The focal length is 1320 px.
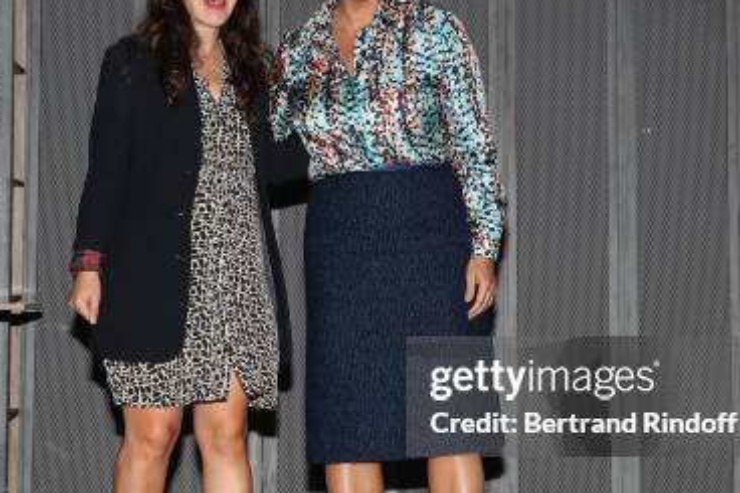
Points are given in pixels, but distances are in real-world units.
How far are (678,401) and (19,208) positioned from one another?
2615 millimetres

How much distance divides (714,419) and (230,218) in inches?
114

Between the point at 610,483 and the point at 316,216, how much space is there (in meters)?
2.48

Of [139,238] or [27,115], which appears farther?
[27,115]

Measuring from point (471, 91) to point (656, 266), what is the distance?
2.40 meters

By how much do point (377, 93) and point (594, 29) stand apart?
2484 mm

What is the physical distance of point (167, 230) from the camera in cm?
279

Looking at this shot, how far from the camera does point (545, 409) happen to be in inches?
210

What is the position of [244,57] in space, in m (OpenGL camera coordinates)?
(-0.28, 0.43, -2.97)

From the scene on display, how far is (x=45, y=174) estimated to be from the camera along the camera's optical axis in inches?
196

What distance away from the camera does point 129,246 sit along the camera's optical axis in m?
2.80

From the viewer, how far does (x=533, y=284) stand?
5.05m

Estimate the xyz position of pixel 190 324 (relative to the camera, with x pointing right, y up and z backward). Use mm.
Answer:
(-386, -168, -2803)

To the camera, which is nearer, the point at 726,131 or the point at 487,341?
the point at 487,341

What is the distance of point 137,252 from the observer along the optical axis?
2785 mm

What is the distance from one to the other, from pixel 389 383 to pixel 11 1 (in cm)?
257

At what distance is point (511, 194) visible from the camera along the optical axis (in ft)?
16.7

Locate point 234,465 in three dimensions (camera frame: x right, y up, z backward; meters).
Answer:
(-0.30, -0.48, -2.85)

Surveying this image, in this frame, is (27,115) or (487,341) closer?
(487,341)

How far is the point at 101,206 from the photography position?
2784 millimetres

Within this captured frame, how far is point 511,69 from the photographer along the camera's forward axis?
5.07 m
